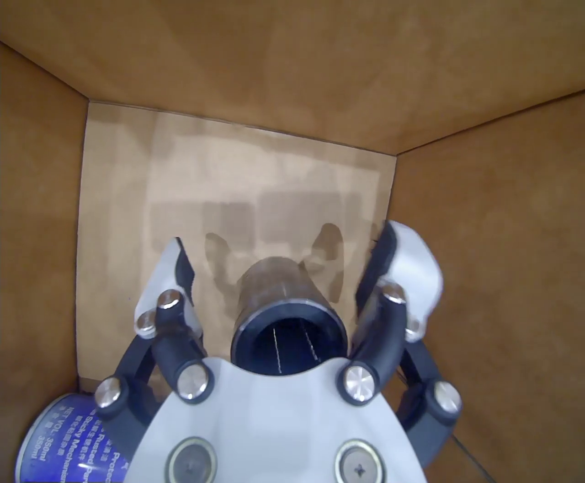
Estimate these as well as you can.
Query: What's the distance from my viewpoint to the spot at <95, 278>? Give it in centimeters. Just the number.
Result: 14.5
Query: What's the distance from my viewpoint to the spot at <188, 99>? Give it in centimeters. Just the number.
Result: 12.1
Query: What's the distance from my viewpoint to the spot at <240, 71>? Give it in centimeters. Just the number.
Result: 9.2
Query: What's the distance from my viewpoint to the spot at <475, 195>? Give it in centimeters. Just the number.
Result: 9.8
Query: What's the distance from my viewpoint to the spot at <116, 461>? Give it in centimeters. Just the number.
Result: 11.3
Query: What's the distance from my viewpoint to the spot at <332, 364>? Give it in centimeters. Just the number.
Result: 6.1
